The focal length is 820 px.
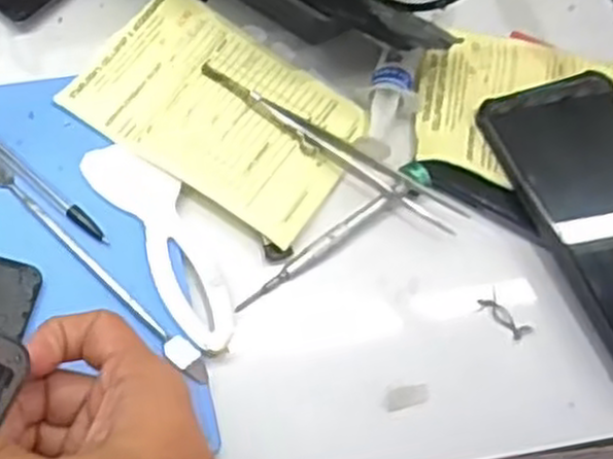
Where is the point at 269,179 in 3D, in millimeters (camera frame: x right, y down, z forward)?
(-23, -26, 444)

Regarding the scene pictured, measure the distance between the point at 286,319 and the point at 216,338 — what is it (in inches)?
1.53

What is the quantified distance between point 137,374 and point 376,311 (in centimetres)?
16.8

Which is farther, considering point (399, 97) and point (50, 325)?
point (399, 97)

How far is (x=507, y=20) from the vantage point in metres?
0.554

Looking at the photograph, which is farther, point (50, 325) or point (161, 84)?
point (161, 84)

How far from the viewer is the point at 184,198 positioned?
0.429 metres

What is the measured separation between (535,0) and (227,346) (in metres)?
0.311

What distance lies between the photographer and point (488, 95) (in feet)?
1.633

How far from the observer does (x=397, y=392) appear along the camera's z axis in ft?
1.354

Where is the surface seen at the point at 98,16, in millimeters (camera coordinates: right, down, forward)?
(-127, -129, 484)

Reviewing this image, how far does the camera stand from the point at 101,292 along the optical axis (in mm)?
390

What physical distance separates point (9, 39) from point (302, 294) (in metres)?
0.230

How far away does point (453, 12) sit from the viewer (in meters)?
0.545

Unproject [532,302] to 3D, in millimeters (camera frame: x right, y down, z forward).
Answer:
(105, 37, 448)

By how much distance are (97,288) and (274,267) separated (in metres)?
0.092

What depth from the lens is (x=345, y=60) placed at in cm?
50.2

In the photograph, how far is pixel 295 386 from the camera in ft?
1.318

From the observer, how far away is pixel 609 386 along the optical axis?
1.446ft

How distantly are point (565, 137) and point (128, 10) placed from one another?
0.826 ft

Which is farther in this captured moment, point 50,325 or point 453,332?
point 453,332
